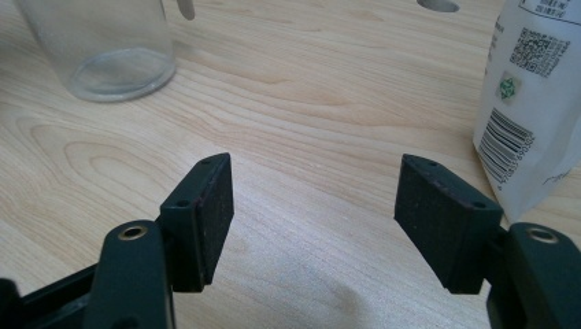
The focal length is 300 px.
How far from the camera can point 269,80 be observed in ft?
0.74

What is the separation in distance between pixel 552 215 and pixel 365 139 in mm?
104

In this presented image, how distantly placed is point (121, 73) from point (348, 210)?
16.3 cm

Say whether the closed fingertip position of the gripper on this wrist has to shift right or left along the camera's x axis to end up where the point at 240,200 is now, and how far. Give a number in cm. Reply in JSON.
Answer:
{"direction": "left", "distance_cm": 3.4}

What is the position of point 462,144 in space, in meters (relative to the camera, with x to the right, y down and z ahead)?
(0.109, -0.012, 0.187)

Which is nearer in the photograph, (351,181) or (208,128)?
(351,181)

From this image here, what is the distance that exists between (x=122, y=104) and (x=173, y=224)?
0.16m

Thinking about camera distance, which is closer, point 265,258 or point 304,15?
point 265,258

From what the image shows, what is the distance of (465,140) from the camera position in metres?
0.19

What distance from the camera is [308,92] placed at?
8.51 inches

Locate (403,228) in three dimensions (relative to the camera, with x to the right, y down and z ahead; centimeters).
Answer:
(3.7, 2.1, 9.6)

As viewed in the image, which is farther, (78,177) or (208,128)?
(208,128)

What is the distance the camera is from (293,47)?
26.2 cm

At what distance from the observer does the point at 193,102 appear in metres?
0.20

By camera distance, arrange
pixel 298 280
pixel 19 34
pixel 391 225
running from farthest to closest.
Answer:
1. pixel 19 34
2. pixel 391 225
3. pixel 298 280

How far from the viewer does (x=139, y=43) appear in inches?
7.31

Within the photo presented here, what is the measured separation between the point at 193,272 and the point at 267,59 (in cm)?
20.7

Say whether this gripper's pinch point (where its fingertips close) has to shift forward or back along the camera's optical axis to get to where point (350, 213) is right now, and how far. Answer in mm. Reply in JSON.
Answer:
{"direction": "forward", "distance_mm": 36}

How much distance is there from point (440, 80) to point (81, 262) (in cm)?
26.1

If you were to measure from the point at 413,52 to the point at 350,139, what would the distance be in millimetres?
139

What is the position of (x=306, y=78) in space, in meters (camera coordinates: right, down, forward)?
(0.012, -0.066, 0.229)

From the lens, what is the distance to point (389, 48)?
0.27 m

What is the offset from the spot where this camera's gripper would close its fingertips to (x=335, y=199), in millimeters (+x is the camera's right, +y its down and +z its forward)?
(14, 11, 41)

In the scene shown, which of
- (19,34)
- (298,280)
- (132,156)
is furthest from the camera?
(19,34)

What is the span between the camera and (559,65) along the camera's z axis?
115 millimetres

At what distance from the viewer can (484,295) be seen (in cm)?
12.2

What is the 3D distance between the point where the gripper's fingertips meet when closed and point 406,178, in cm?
3.4
